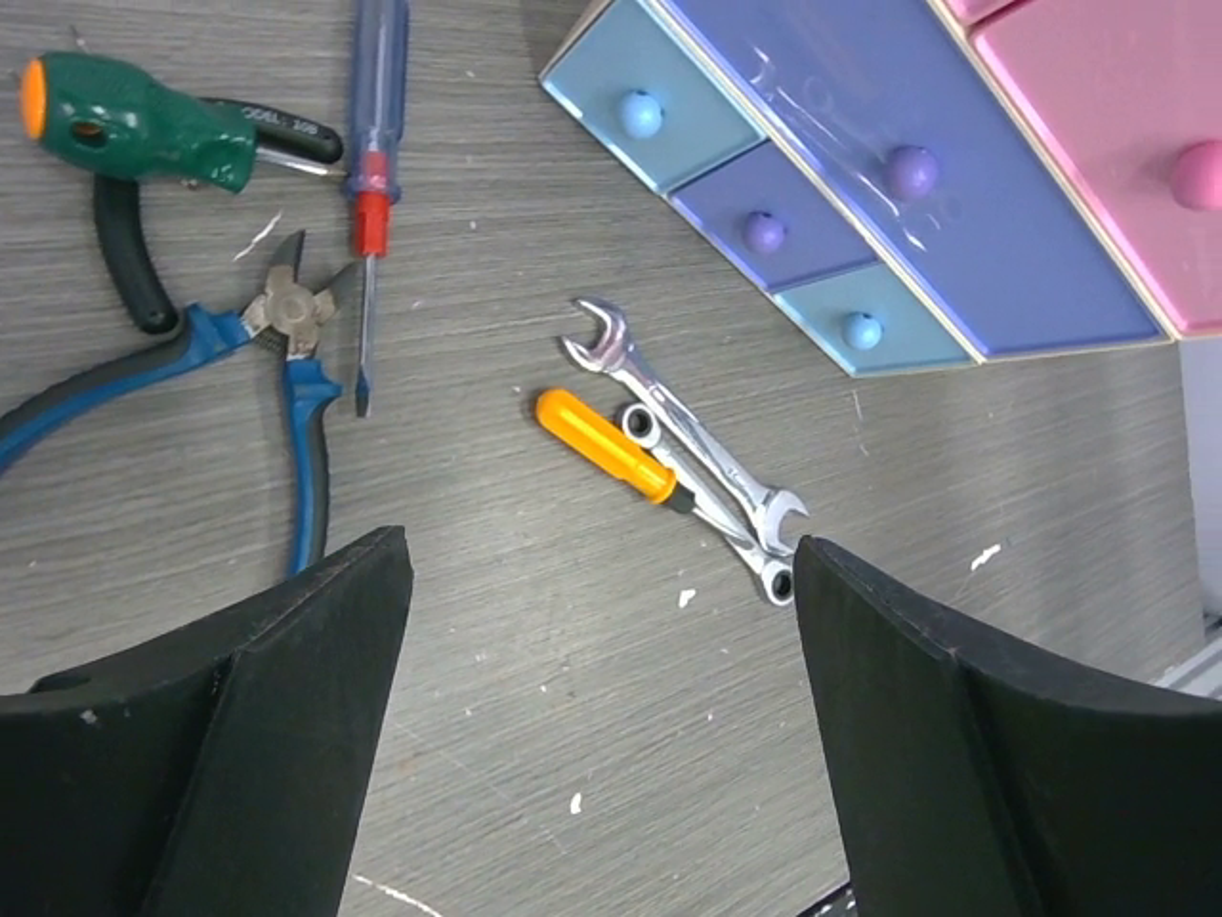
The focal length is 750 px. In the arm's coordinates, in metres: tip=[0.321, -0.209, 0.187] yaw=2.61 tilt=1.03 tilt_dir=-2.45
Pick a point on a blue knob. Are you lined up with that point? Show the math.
Blue knob: at (638, 106)
Where the gripper would land if it went straight down: (389, 524)
Offset right in the picture: about 0.082 m
Offset up in the picture: about 0.169 m
Picture right, in the arm's axes = (cos(yaw), sin(yaw)) = (cos(2.61), sin(2.61)) = (-0.862, 0.507)
Picture up, in the arm's axes = (-sin(yaw), cos(yaw)) = (-0.507, -0.862)
Move = offset right * picture right + offset up * picture up = 0.082 * (-0.862, 0.507) + 0.169 * (-0.507, -0.862) = (-0.156, -0.104) m
Goal = tip + move = (0.321, -0.209) + (-0.156, -0.104) = (0.165, -0.313) m
Length of the move = sqrt((-0.156)^2 + (-0.104)^2) = 0.187 m
Lined up (within 0.02 m)? 0.187 >= 0.02, so no
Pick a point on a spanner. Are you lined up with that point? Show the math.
Spanner: at (613, 358)
Where the gripper would land if it went straight down: (389, 524)
Offset right in the picture: about 0.097 m
Offset up in the picture: about 0.074 m
Picture right, in the arm's axes = (cos(yaw), sin(yaw)) = (cos(2.61), sin(2.61)) = (-0.862, 0.507)
Picture up, in the arm's axes = (-sin(yaw), cos(yaw)) = (-0.507, -0.862)
Move = offset right * picture right + offset up * picture up = 0.097 * (-0.862, 0.507) + 0.074 * (-0.507, -0.862) = (-0.121, -0.015) m
Goal = tip + move = (0.321, -0.209) + (-0.121, -0.015) = (0.200, -0.224) m
Length of the move = sqrt((-0.121)^2 + (-0.015)^2) = 0.122 m
Lined up (within 0.02 m)? 0.122 >= 0.02, so no
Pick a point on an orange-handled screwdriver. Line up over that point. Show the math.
Orange-handled screwdriver: at (562, 411)
Where the gripper would land if it went straight down: (389, 524)
Offset right in the picture: about 0.066 m
Offset up in the picture: about 0.047 m
Picture right, in the arm's axes = (cos(yaw), sin(yaw)) = (cos(2.61), sin(2.61)) = (-0.862, 0.507)
Picture up, in the arm's axes = (-sin(yaw), cos(yaw)) = (-0.507, -0.862)
Move = offset right * picture right + offset up * picture up = 0.066 * (-0.862, 0.507) + 0.047 * (-0.507, -0.862) = (-0.081, -0.007) m
Goal = tip + move = (0.321, -0.209) + (-0.081, -0.007) = (0.240, -0.216) m
Length of the move = sqrt((-0.081)^2 + (-0.007)^2) = 0.081 m
Lined up before moving (within 0.02 m)? 0.081 >= 0.02, so no
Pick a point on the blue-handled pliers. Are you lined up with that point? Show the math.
Blue-handled pliers: at (287, 310)
Where the gripper would land if it went straight down: (389, 524)
Offset right in the picture: about -0.043 m
Offset up in the picture: about 0.075 m
Picture right, in the arm's axes = (cos(yaw), sin(yaw)) = (cos(2.61), sin(2.61)) = (-0.862, 0.507)
Picture up, in the arm's axes = (-sin(yaw), cos(yaw)) = (-0.507, -0.862)
Move = offset right * picture right + offset up * picture up = -0.043 * (-0.862, 0.507) + 0.075 * (-0.507, -0.862) = (-0.001, -0.086) m
Goal = tip + move = (0.321, -0.209) + (-0.001, -0.086) = (0.320, -0.295) m
Length of the move = sqrt((-0.001)^2 + (-0.086)^2) = 0.086 m
Lined up (within 0.02 m)? 0.086 >= 0.02, so no
